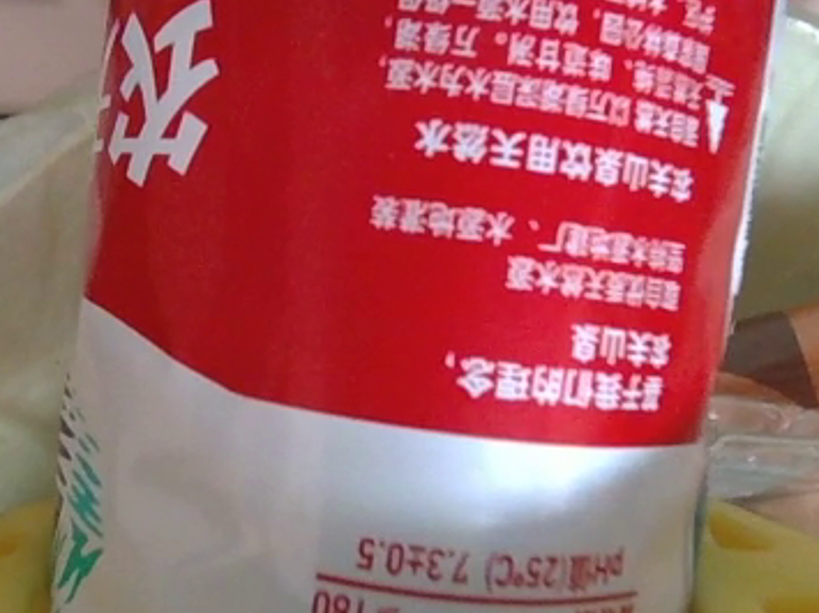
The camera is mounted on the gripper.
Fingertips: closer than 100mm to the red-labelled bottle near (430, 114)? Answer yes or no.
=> Yes.
